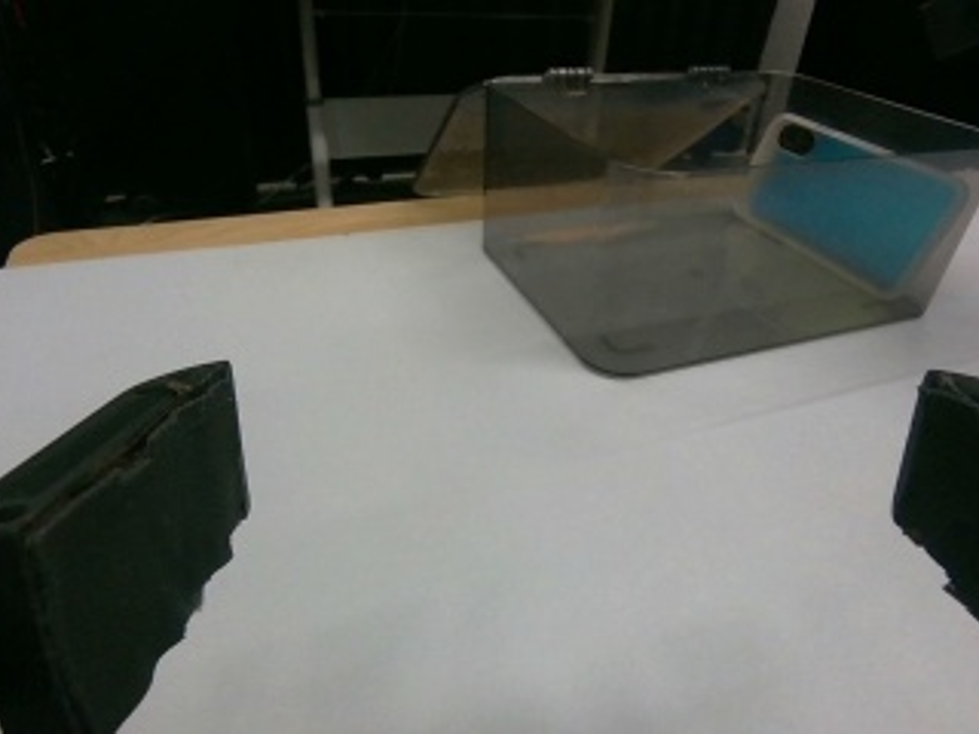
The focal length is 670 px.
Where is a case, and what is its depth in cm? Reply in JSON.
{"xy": [729, 209], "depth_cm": 27.6}
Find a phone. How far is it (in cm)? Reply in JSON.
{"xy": [852, 203], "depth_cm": 30.3}
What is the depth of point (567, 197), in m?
0.298
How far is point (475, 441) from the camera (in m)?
0.270
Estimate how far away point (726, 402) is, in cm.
30.2
